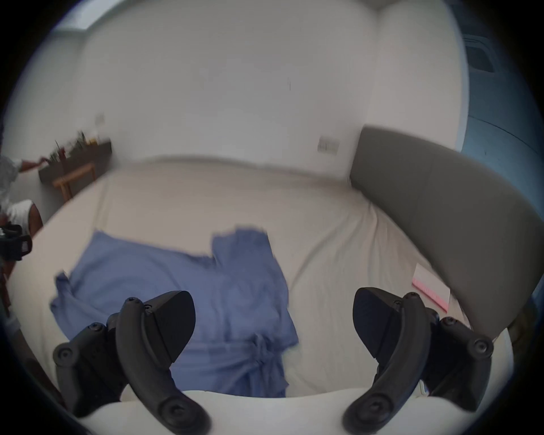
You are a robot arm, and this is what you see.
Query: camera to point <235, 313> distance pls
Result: The estimated depth of point <235, 313> from the camera is 29.2 cm.
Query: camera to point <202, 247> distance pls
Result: The estimated depth of point <202, 247> from the camera is 43.2 cm.
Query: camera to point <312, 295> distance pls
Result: The estimated depth of point <312, 295> from the camera is 35.6 cm.
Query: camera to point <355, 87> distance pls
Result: The estimated depth of point <355, 87> from the camera is 88.9 cm.
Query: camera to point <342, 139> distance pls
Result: The estimated depth of point <342, 139> from the camera is 114.5 cm.
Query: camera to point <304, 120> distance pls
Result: The estimated depth of point <304, 120> from the camera is 105.7 cm.
